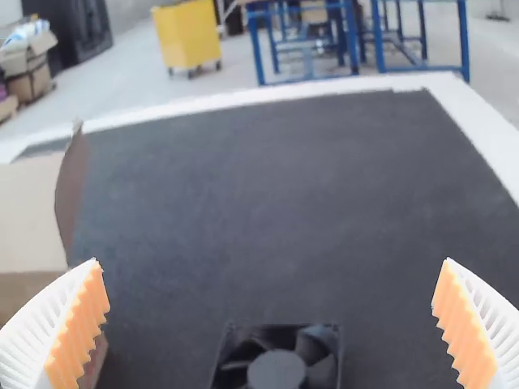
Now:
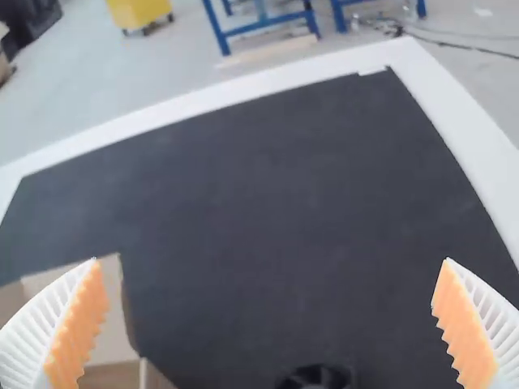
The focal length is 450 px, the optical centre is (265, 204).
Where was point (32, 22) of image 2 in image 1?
[81, 44]
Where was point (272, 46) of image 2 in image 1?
hidden
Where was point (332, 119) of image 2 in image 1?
[360, 120]
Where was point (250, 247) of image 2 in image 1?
[249, 208]
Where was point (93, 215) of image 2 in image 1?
[93, 174]
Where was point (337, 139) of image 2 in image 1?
[363, 134]
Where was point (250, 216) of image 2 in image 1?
[256, 184]
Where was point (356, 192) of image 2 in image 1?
[376, 174]
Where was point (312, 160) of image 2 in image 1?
[333, 147]
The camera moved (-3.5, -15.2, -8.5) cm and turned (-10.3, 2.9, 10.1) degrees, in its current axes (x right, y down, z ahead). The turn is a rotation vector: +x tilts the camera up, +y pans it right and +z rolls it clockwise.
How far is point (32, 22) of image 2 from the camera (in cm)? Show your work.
Match in image 1: (81, 44)
Lens distortion: too large to triangulate
Estimated depth ≈ 557.1 cm
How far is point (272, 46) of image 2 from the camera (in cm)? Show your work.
Match in image 1: hidden, so can't triangulate
Estimated depth ≈ 305.8 cm
